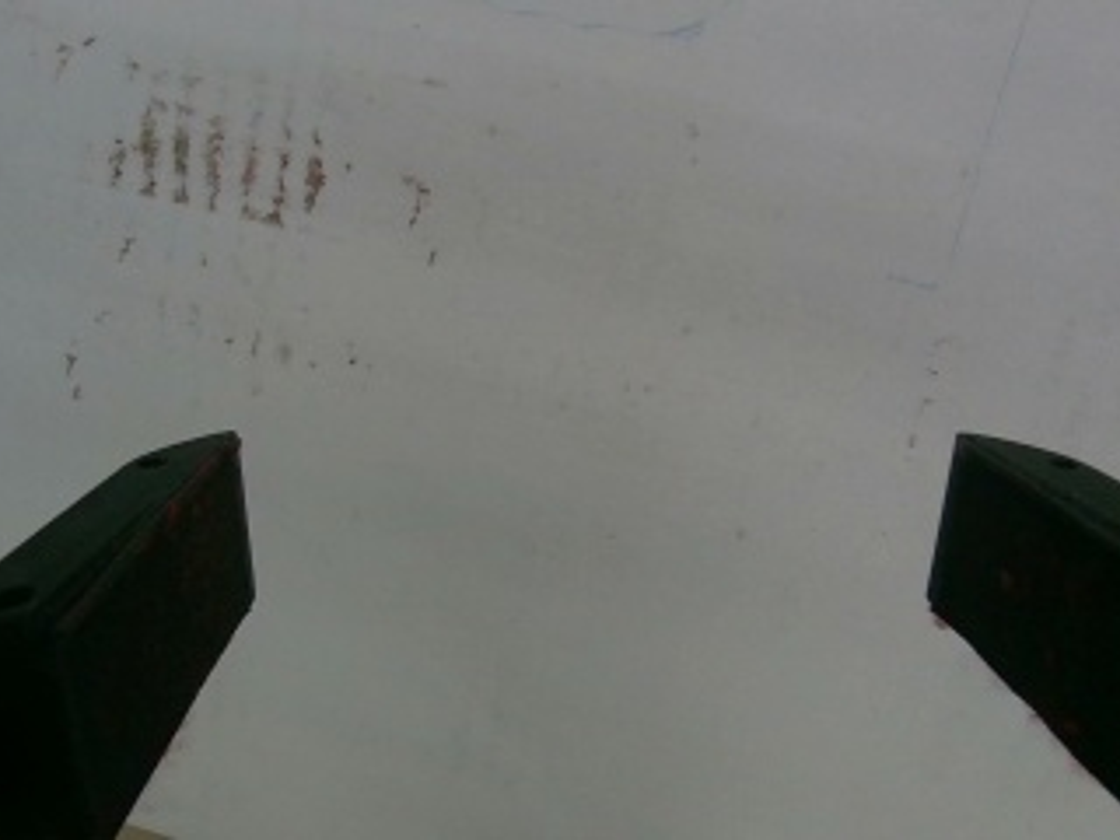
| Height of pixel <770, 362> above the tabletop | 0 mm |
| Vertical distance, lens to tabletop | 223 mm |
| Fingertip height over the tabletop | 113 mm |
